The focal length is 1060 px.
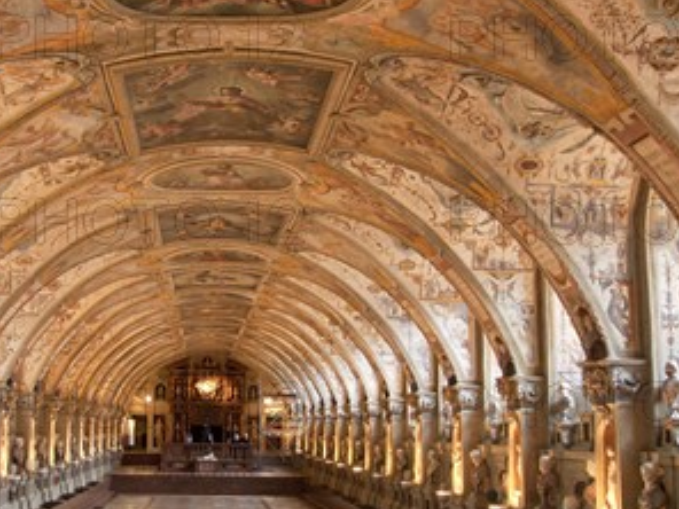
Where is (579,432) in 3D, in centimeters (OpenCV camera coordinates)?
(377, 283, 1725)

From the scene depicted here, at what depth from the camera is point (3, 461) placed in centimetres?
2595

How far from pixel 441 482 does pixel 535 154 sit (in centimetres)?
1167

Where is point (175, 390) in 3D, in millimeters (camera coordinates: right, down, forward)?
(-10608, 8846, 67499)

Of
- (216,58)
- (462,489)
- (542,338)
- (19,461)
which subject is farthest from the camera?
(19,461)

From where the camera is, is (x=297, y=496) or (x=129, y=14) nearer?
(x=129, y=14)

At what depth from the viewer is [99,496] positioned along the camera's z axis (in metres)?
42.3

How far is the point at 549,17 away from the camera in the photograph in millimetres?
10134

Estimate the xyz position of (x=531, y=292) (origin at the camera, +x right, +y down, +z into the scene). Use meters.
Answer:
(3.36, 0.68, 19.23)

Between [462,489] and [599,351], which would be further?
[462,489]

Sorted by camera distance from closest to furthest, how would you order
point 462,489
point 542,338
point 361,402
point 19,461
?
point 542,338
point 462,489
point 19,461
point 361,402

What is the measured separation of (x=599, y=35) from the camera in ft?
33.7

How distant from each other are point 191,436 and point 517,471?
167ft

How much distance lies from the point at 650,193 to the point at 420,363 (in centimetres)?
1352

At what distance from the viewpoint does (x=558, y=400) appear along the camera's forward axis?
18.1 metres

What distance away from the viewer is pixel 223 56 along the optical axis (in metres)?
12.7

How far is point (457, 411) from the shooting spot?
74.6ft

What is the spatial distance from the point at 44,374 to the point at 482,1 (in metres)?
26.6

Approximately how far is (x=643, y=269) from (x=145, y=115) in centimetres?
726

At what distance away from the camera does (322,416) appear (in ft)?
161

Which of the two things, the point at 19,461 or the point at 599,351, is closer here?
the point at 599,351

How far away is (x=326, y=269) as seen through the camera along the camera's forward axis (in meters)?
27.1

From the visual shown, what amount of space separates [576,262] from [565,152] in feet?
5.22
